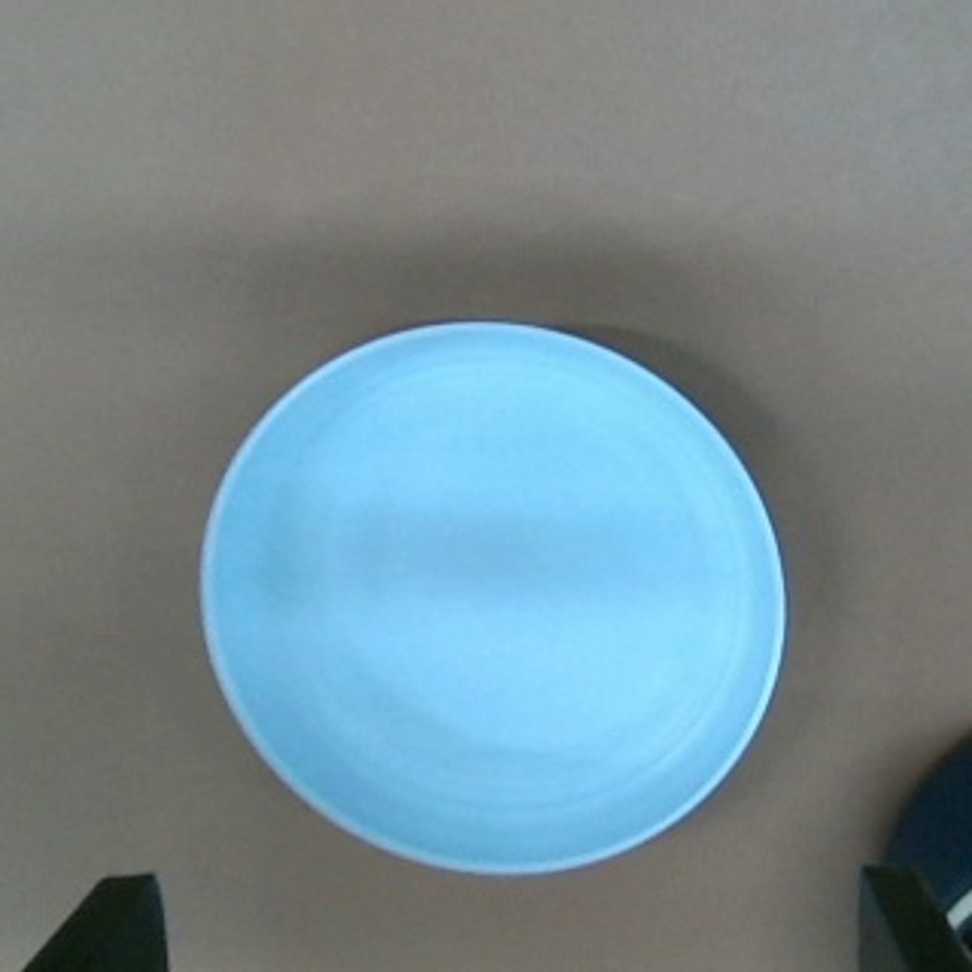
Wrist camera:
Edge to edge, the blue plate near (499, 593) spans 20.0 centimeters.
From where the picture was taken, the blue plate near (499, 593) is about 41.8 centimeters away.
